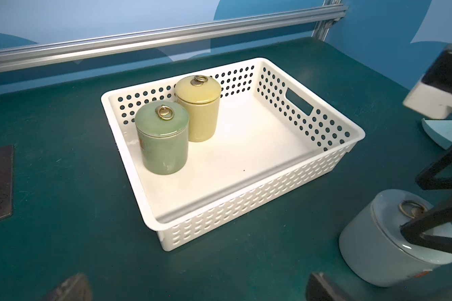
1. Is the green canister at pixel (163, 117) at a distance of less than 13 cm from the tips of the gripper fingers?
no
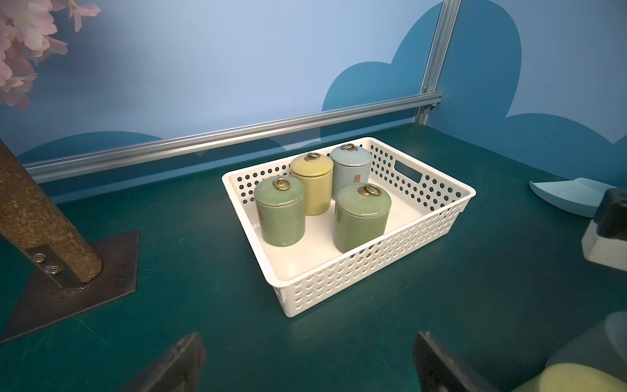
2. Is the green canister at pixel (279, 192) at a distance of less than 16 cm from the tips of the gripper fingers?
no
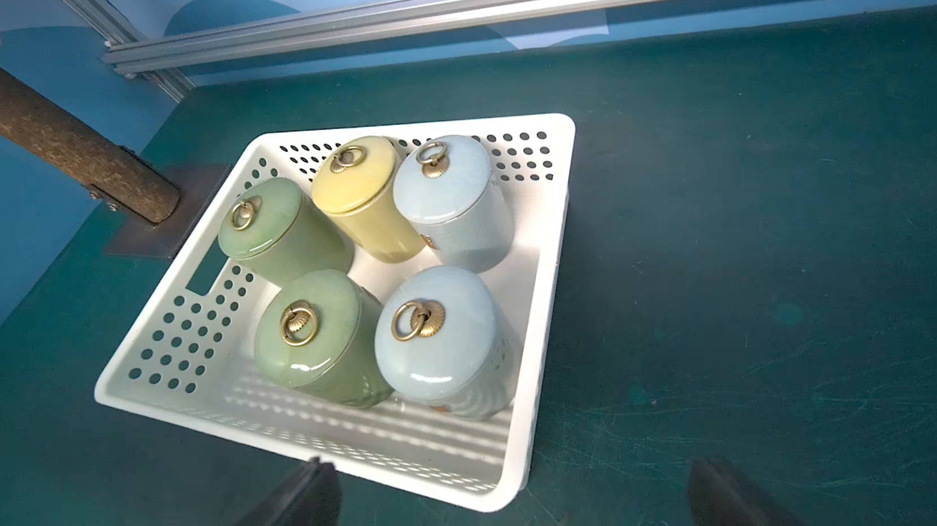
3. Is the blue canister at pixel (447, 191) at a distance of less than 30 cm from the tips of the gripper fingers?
yes
